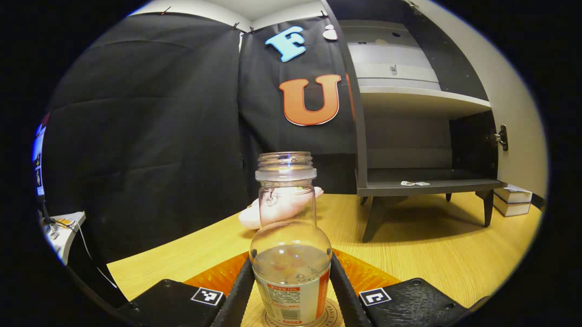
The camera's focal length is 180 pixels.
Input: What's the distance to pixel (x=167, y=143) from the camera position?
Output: The camera is 58.2 centimetres from pixel (x=167, y=143).
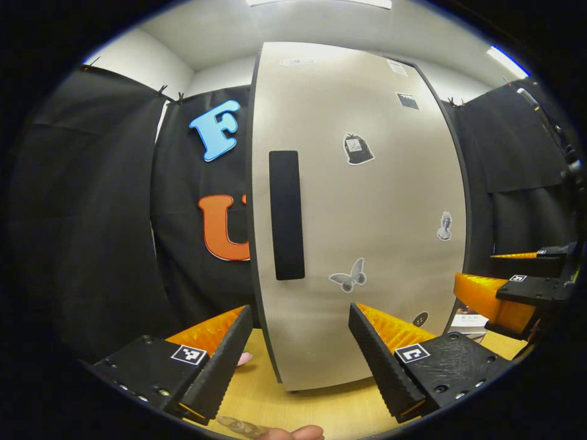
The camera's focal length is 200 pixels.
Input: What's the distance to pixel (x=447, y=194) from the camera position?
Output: The camera is 23.7 centimetres from pixel (x=447, y=194).
